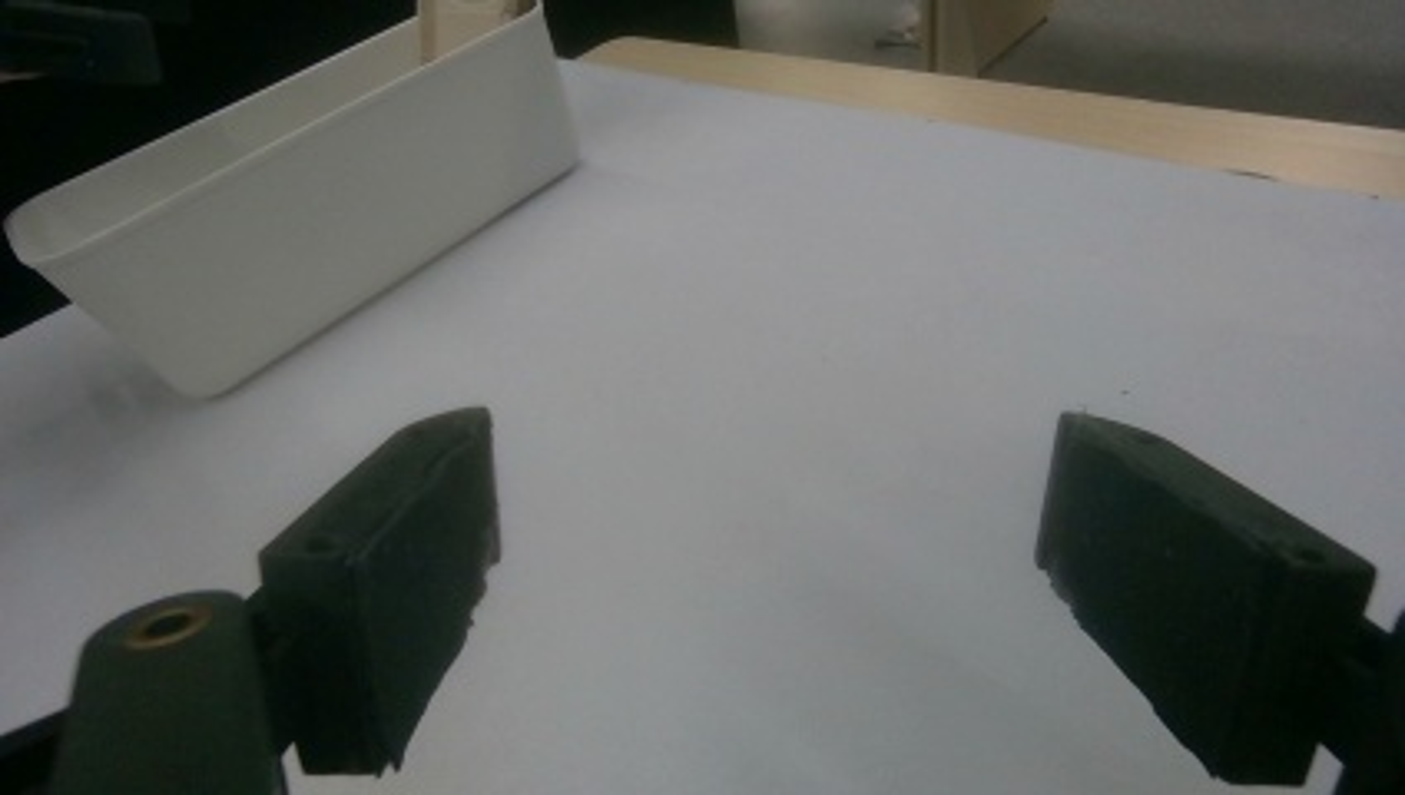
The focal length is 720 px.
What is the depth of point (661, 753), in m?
0.20
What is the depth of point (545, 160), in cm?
43.6
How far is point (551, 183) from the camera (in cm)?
44.7
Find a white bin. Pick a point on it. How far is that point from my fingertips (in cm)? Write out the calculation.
Where the fingertips would meet: pixel (757, 439), depth ≈ 11.2 cm
White bin: pixel (236, 233), depth ≈ 33.3 cm
Ahead = object depth - fingertip depth = 33.3 - 11.2 = 22.1 cm
Right of the fingertips ≈ -22.5 cm
Down from the fingertips ≈ -8.3 cm
Straight-line distance = √(ahead² + right² + down²) = √(22.1² + (-22.5)² + (-8.3)²) = 32.6 cm
